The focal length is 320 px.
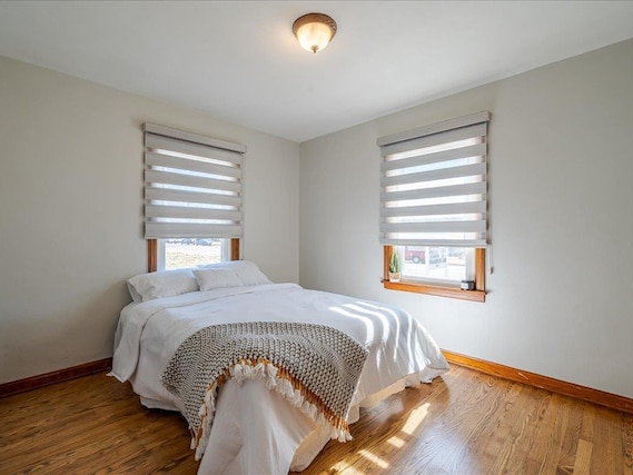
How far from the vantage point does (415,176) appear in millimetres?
3131

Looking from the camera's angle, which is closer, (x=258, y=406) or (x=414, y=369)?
(x=258, y=406)

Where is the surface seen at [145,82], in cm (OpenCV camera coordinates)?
(-148, -133, 277)

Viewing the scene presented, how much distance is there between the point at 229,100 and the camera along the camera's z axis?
3115 millimetres

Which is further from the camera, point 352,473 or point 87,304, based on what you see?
point 87,304

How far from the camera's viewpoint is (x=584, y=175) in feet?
7.54

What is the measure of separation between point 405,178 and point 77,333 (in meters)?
3.23

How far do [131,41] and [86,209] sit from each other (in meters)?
1.38

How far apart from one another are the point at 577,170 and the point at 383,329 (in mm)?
1835

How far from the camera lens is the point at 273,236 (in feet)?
13.5

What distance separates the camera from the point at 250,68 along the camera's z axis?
2.53 meters

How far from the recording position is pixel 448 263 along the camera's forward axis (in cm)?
306

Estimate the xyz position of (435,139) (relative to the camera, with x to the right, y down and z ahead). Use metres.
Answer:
(1.12, -0.92, 3.01)

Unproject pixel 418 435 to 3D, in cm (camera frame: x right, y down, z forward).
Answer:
(60, 115, 187)

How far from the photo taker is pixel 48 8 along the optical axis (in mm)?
1893

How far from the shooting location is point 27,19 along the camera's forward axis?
1985mm

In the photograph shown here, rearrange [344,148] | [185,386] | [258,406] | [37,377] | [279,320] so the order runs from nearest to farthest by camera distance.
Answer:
[258,406], [185,386], [279,320], [37,377], [344,148]

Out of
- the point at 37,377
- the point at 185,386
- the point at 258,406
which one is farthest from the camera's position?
the point at 37,377

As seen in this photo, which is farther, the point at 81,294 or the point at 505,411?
the point at 81,294

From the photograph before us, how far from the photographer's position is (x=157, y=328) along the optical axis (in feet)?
6.93

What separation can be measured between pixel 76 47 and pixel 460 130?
10.0 feet

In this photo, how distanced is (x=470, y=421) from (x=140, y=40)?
3.30 meters

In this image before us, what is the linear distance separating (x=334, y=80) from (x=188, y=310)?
2.18 meters
